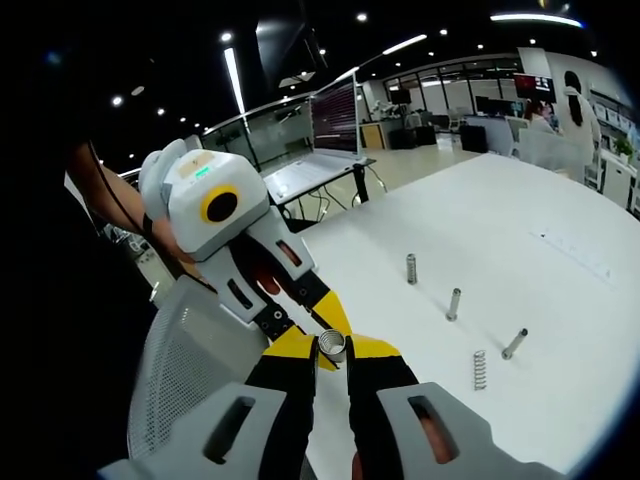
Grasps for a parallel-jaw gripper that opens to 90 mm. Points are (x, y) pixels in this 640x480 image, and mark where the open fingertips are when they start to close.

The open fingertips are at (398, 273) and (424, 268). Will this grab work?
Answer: Yes

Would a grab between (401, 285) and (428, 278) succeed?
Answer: No

